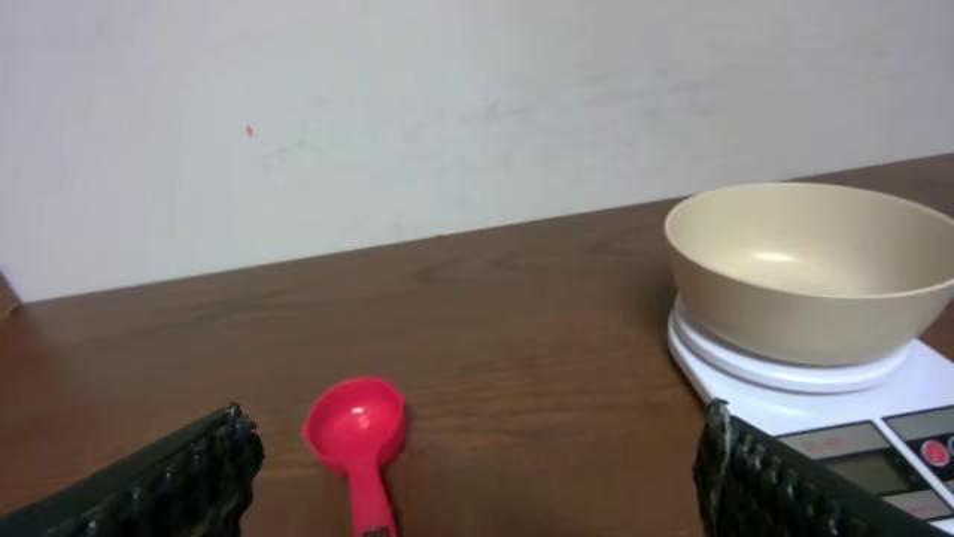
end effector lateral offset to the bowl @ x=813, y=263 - right by 25.6cm
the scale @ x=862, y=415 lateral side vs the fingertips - right
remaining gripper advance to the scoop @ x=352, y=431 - 18.0cm
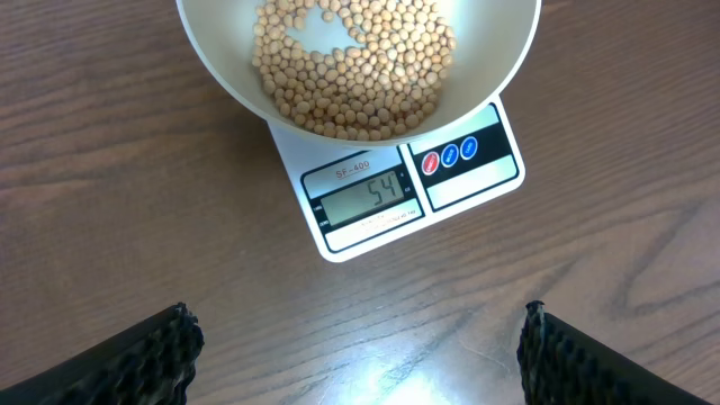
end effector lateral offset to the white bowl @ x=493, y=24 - right by 8.1cm
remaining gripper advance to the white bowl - 17.7cm
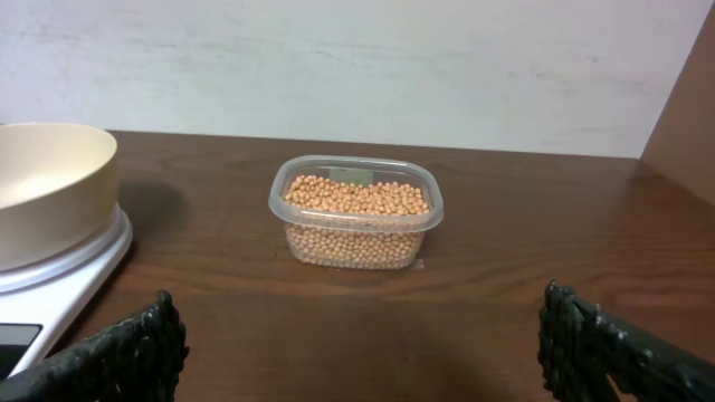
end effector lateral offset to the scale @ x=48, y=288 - left by 23.7cm
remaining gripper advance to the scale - 15.0cm
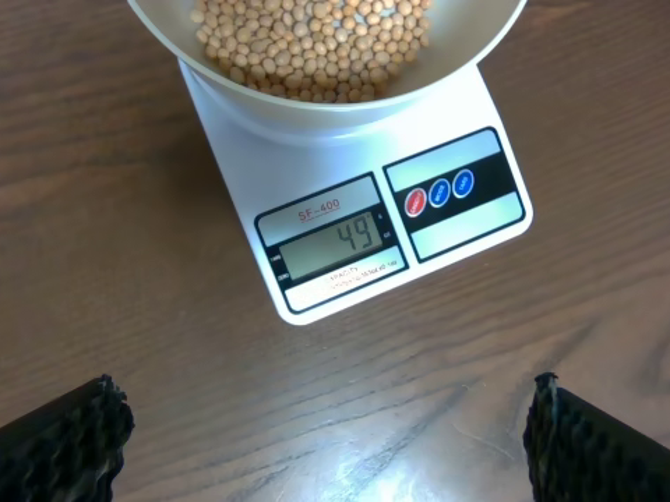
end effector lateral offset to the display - right by 0.8cm
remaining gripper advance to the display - 15.1cm
